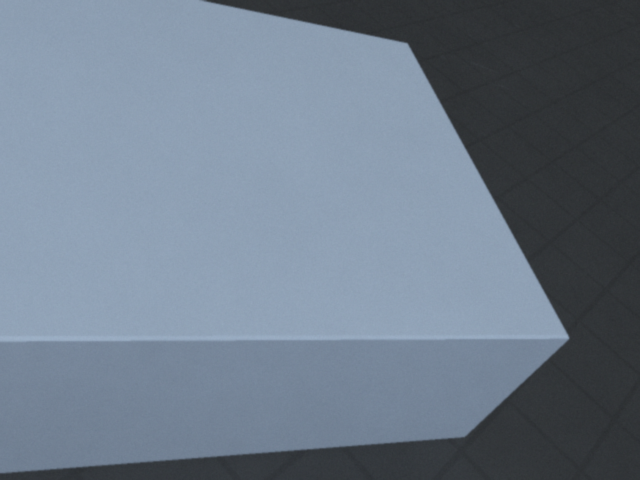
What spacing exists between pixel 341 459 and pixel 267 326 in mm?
84

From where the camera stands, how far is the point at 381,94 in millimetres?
264

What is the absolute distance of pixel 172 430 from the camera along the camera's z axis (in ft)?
0.622

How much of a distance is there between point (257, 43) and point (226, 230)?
0.105 meters

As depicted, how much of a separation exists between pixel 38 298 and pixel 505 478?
0.181 meters

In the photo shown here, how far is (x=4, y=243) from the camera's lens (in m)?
0.156

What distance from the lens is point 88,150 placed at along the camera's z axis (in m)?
0.186

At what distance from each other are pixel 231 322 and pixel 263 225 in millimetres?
37

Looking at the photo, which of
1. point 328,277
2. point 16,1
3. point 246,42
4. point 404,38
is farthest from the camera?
point 404,38

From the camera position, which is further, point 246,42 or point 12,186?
point 246,42

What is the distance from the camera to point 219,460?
0.211 m

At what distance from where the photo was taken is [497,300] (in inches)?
8.01

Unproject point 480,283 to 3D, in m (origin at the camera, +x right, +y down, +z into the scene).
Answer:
(0.051, 0.014, 0.206)

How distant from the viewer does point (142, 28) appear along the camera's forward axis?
237 mm

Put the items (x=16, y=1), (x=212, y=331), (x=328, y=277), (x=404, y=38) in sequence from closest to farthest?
(x=212, y=331), (x=328, y=277), (x=16, y=1), (x=404, y=38)

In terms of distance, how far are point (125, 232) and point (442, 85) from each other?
318mm

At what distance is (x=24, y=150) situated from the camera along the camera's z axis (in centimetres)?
17.8

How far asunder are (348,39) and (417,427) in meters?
0.165

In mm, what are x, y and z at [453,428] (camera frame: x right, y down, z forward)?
(49, 69, 240)

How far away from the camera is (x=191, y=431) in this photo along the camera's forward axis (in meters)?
0.193

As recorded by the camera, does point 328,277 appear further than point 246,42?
No

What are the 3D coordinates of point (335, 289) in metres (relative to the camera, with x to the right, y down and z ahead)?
(0.004, 0.014, 0.183)

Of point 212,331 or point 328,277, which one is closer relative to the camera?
point 212,331
